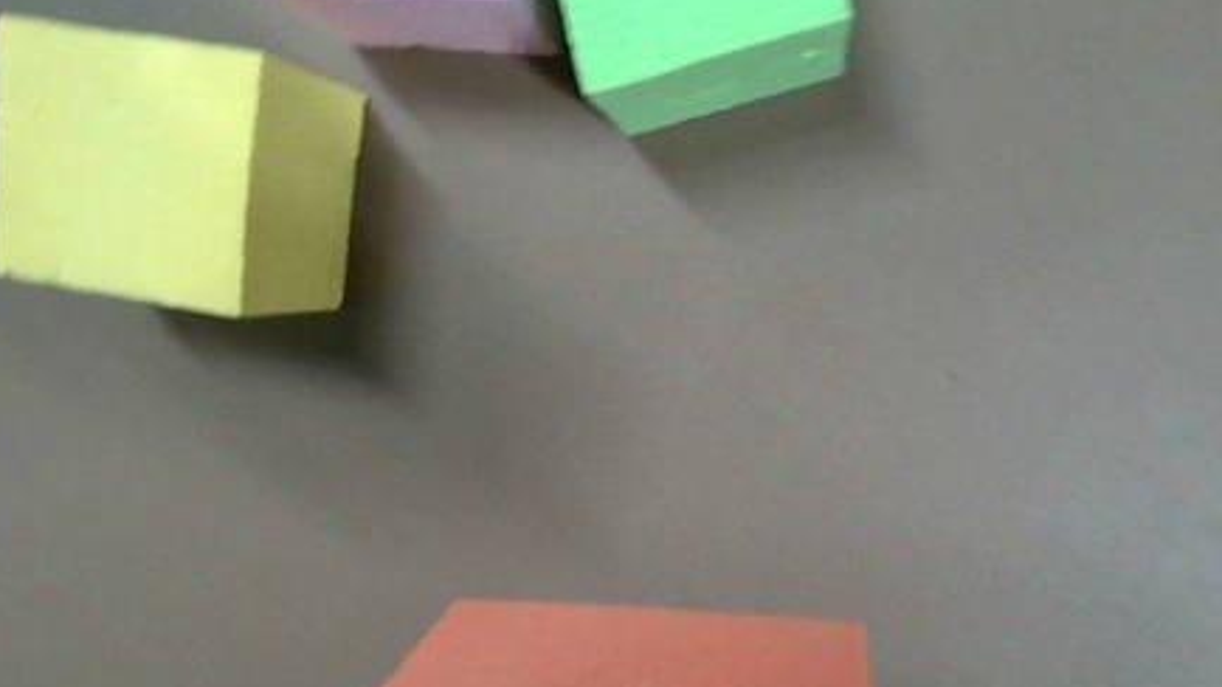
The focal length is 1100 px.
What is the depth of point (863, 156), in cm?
29.6
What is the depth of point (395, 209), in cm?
30.8
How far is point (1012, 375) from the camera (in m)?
0.30
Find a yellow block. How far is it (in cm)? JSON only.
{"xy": [175, 173], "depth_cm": 24.9}
